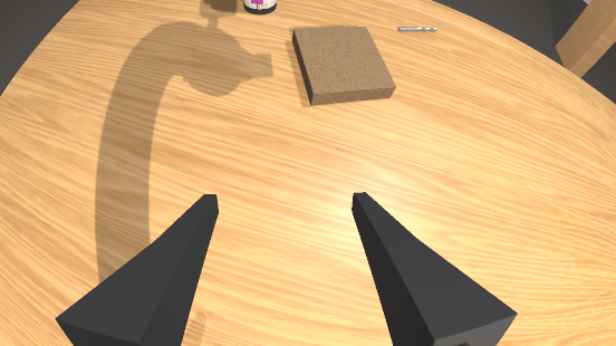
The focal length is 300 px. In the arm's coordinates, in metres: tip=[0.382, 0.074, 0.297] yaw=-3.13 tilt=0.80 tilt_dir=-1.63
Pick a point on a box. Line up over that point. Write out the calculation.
Box: at (340, 65)
Going straight down, the gripper lands at: (272, 254)
Offset right in the image ≈ 0.107 m
Offset up in the image ≈ 0.283 m
Image right, in the arm's axes = (cos(yaw), sin(yaw)) = (cos(-3.13), sin(-3.13)) = (-1.000, -0.012)
Image up, in the arm's axes = (-sin(yaw), cos(yaw)) = (0.012, -1.000)
Move = offset right · image right + offset up · image up = 0.107 · (-1.000, -0.012) + 0.283 · (0.012, -1.000) = (-0.104, -0.284) m
Goal = tip + move = (0.382, 0.074) + (-0.104, -0.284) = (0.278, -0.210) m
Distance to move = √((-0.104)² + (-0.284)²) = 0.302 m
Lined up to begin with (within 0.02 m)? 0.302 ≥ 0.02, so no
